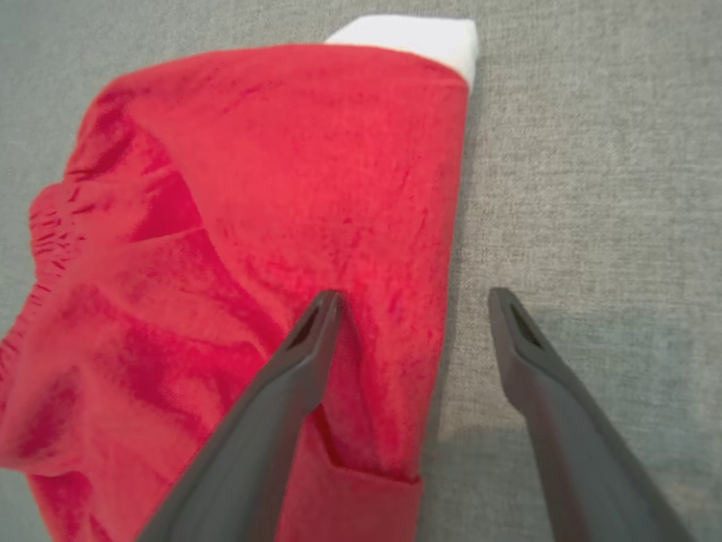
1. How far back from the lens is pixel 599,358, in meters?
Around 0.088 meters.
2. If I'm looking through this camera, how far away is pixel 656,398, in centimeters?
Around 8.2 centimeters.
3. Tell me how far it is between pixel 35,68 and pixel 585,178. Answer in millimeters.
Around 303 millimeters.
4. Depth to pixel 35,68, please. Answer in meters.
Around 0.229 meters.
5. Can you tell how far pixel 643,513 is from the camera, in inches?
Around 1.9 inches.
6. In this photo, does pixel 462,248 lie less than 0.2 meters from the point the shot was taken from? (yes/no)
Yes.
